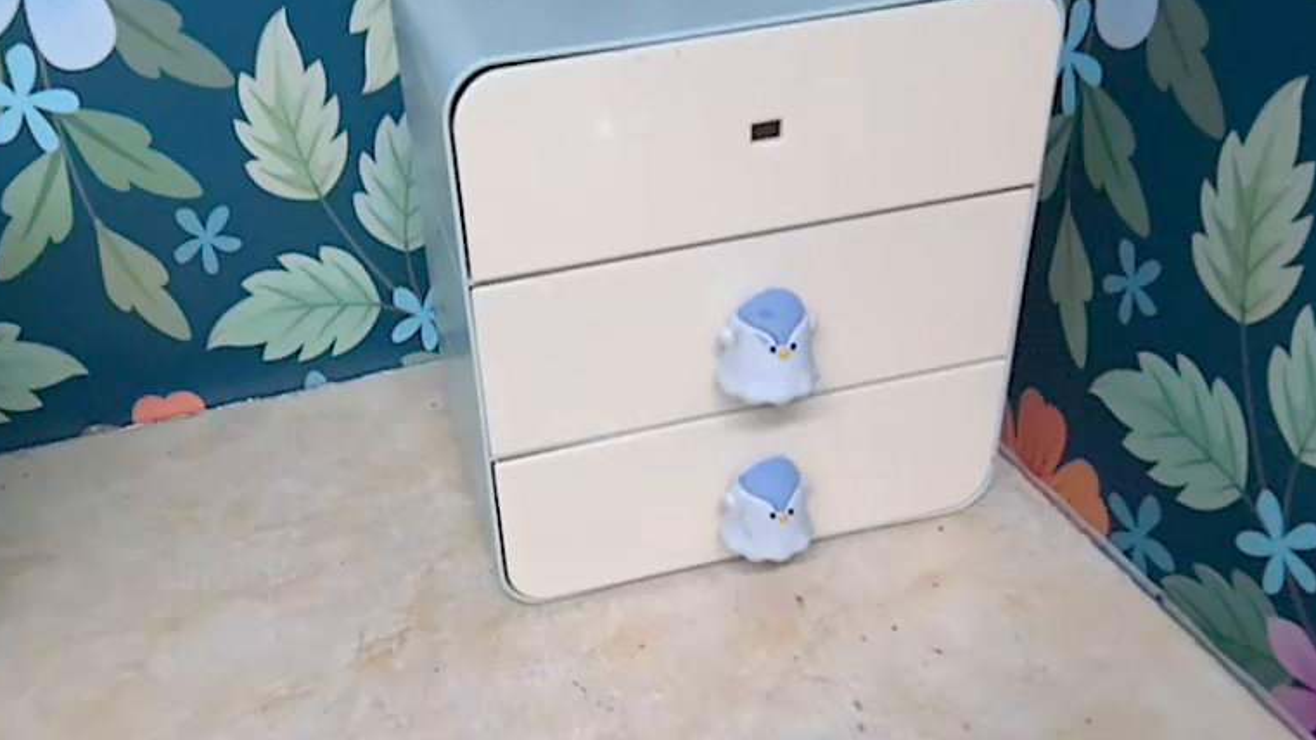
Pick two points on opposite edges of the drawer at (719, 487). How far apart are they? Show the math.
Physical span ≈ 17.6 cm
Opposite edges: (500, 535), (997, 427)
Span in pixels = √((997 - 500)² + (535 - 427)²) = 509 px
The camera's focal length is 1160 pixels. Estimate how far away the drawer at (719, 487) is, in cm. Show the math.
Depth = focal length × physical span / span in pixels = 1160 × 17.6 / 509 = 40.1 cm
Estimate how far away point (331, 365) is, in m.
0.559
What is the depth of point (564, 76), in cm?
30.2
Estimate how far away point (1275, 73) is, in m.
0.344
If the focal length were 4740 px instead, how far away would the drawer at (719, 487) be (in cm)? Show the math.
Depth = focal length × physical span / span in pixels = 4740 × 17.6 / 509 = 163.9 cm
